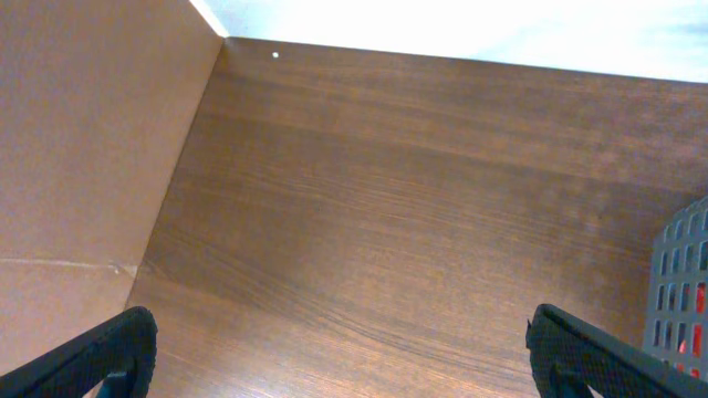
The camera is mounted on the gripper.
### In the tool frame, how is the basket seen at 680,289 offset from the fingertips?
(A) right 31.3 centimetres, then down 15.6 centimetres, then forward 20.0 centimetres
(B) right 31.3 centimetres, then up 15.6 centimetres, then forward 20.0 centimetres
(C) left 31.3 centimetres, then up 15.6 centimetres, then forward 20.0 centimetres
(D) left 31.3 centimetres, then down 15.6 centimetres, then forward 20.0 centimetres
(A)

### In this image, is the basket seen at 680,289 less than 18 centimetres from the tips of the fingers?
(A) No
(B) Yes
(A)

